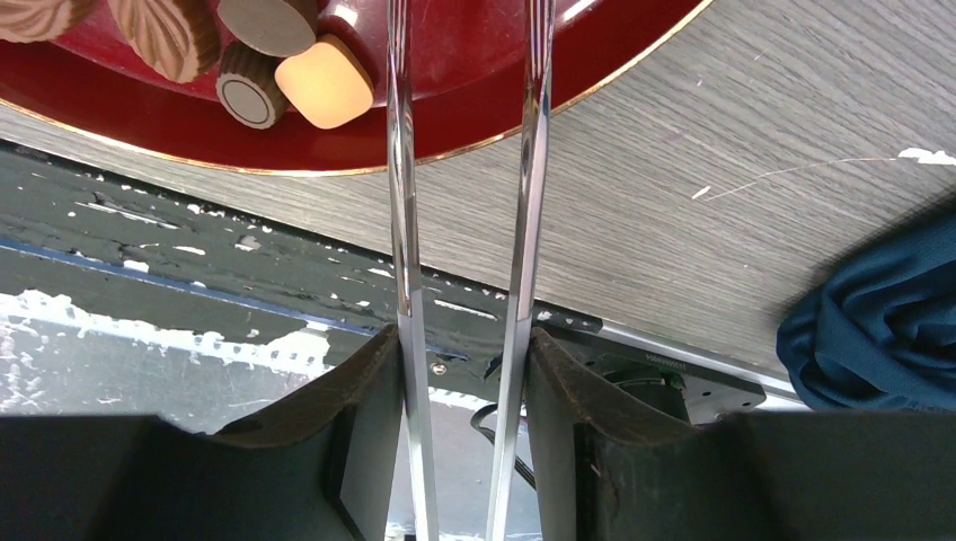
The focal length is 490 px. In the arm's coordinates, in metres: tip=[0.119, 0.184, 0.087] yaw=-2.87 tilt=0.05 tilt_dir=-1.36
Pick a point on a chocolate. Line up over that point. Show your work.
Chocolate: pixel (167, 27)
Going straight down, the gripper lands at: (463, 175)
Offset right in the image ≈ -0.085 m
Offset up in the image ≈ 0.068 m
Image right, in the arm's axes = (cos(yaw), sin(yaw)) = (cos(-2.87), sin(-2.87)) = (-0.963, -0.268)
Image up, in the arm's axes = (-sin(yaw), cos(yaw)) = (0.268, -0.963)
Move = offset right × image right + offset up × image up = -0.085 × (-0.963, -0.268) + 0.068 × (0.268, -0.963) = (0.100, -0.043) m
Target = tip + move = (0.119, 0.184) + (0.100, -0.043) = (0.219, 0.141) m
Length of the move = √(0.100² + (-0.043)²) = 0.109 m
Lined up before the move (within 0.02 m)? 0.109 ≥ 0.02, so no
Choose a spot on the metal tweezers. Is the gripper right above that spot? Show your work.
Metal tweezers: pixel (539, 107)
Going straight down, the gripper lands at: (463, 175)
Offset right in the image ≈ 0.018 m
Offset up in the image ≈ 0.069 m
Image right, in the arm's axes = (cos(yaw), sin(yaw)) = (cos(-2.87), sin(-2.87)) = (-0.963, -0.268)
Image up, in the arm's axes = (-sin(yaw), cos(yaw)) = (0.268, -0.963)
Move = offset right × image right + offset up × image up = 0.018 × (-0.963, -0.268) + 0.069 × (0.268, -0.963) = (0.001, -0.071) m
Target = tip + move = (0.119, 0.184) + (0.001, -0.071) = (0.120, 0.113) m
Length of the move = √(0.001² + (-0.071)²) = 0.071 m
Lined up (within 0.02 m)? 0.071 ≥ 0.02, so no
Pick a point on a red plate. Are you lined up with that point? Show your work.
Red plate: pixel (78, 79)
Going straight down, the gripper lands at: (463, 175)
Offset right in the image ≈ -0.125 m
Offset up in the image ≈ 0.049 m
Image right, in the arm's axes = (cos(yaw), sin(yaw)) = (cos(-2.87), sin(-2.87)) = (-0.963, -0.268)
Image up, in the arm's axes = (-sin(yaw), cos(yaw)) = (0.268, -0.963)
Move = offset right × image right + offset up × image up = -0.125 × (-0.963, -0.268) + 0.049 × (0.268, -0.963) = (0.134, -0.014) m
Target = tip + move = (0.119, 0.184) + (0.134, -0.014) = (0.253, 0.170) m
Length of the move = √(0.134² + (-0.014)²) = 0.135 m
Lined up (within 0.02 m)? 0.135 ≥ 0.02, so no
